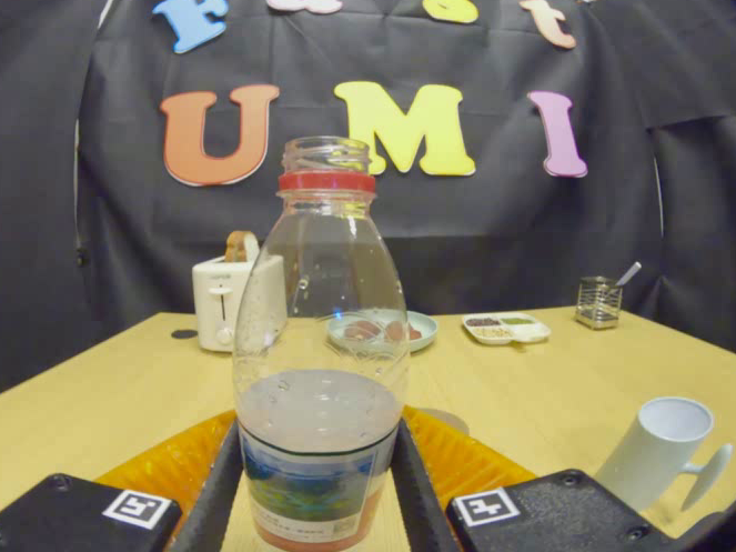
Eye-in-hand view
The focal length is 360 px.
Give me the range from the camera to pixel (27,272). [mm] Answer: Approx. 566 mm
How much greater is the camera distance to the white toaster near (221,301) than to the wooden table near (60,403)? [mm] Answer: Approx. 223 mm
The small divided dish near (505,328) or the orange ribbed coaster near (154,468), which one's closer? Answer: The orange ribbed coaster
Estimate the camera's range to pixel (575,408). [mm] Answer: Approx. 379 mm
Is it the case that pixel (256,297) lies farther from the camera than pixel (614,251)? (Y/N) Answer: N
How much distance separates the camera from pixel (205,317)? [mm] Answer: Approx. 528 mm
